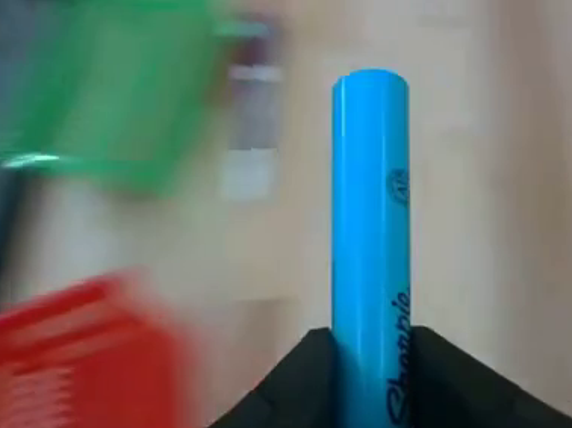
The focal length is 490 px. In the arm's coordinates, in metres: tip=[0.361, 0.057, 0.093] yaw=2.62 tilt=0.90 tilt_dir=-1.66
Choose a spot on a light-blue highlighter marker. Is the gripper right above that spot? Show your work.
Light-blue highlighter marker: at (371, 94)
Spot straight below the gripper: (373, 353)
Offset right in the picture ≈ 0.014 m
Offset up in the picture ≈ 0.046 m
Picture right, in the arm's axes = (cos(yaw), sin(yaw)) = (cos(2.62), sin(2.62)) = (-0.867, 0.498)
Picture up, in the arm's axes = (-sin(yaw), cos(yaw)) = (-0.498, -0.867)
Move = offset right · picture right + offset up · picture up = 0.014 · (-0.867, 0.498) + 0.046 · (-0.498, -0.867) = (-0.035, -0.033) m
New position = tip + move = (0.361, 0.057) + (-0.035, -0.033) = (0.326, 0.024) m
Length of the move = √((-0.035)² + (-0.033)²) = 0.048 m
Lined up (within 0.02 m)? 0.048 ≥ 0.02, so no
